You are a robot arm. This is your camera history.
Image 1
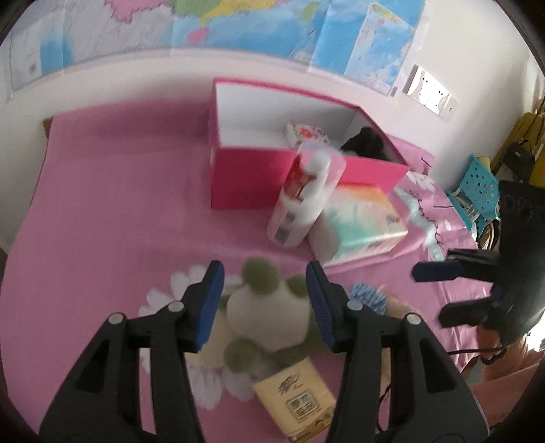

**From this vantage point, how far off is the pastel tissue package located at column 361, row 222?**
20.9 cm.

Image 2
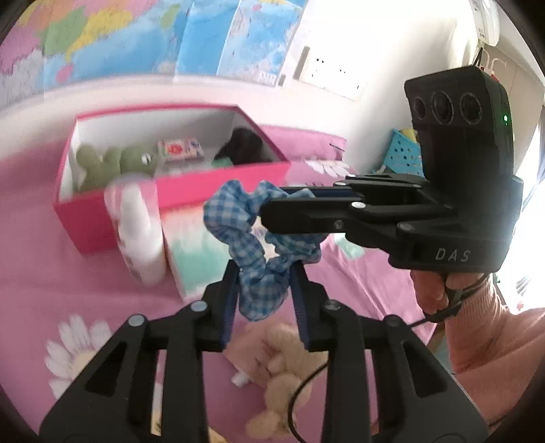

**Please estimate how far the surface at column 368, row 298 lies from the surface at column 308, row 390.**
18.0 cm.

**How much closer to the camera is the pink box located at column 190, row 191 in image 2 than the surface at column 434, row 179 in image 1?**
41.8 cm.

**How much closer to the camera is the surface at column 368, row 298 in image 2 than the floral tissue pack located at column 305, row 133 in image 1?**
8.0 cm.

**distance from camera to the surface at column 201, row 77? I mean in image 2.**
29.8 cm.

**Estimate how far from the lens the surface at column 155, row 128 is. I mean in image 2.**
28.7 cm.

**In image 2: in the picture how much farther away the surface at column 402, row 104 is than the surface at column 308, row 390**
49.9 cm.

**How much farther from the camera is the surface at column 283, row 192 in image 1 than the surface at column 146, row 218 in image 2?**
4.6 cm.

